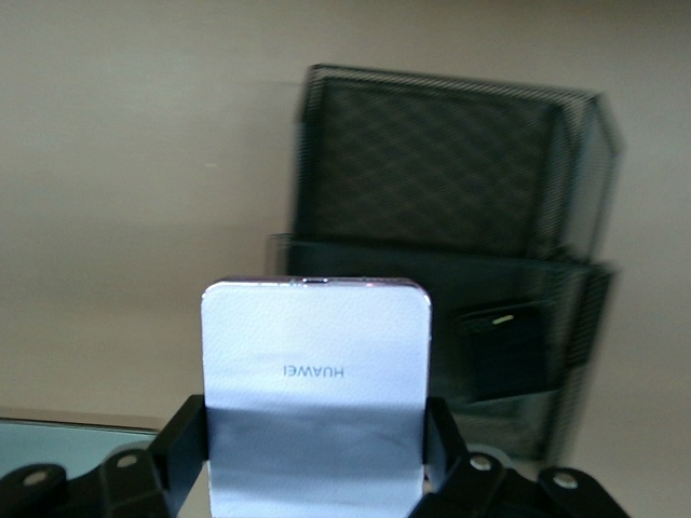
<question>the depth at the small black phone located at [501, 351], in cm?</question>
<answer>roughly 33.9 cm</answer>
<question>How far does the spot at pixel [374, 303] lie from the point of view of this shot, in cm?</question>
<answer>roughly 14.6 cm</answer>
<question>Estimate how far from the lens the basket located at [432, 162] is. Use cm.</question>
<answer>roughly 42.9 cm</answer>
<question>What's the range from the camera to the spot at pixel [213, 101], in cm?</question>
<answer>roughly 42.0 cm</answer>
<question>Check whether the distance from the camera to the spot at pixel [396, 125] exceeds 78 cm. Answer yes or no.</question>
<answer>no</answer>
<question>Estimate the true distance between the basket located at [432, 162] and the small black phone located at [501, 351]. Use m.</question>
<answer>roughly 0.200 m</answer>
